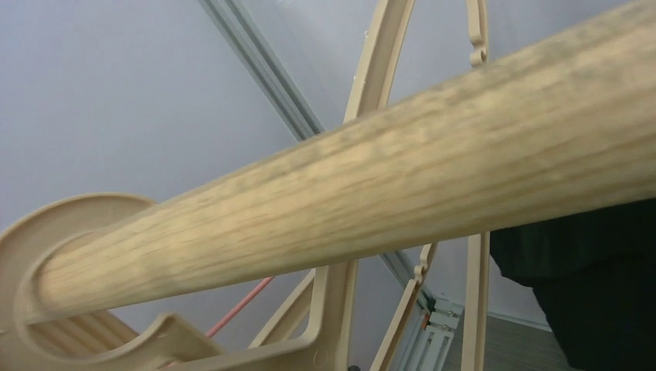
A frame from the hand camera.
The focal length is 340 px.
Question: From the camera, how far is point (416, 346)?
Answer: Measured from the camera, point (416, 346) is 21.9 inches away.

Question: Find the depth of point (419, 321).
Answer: The camera is separated from point (419, 321) by 22.5 inches.

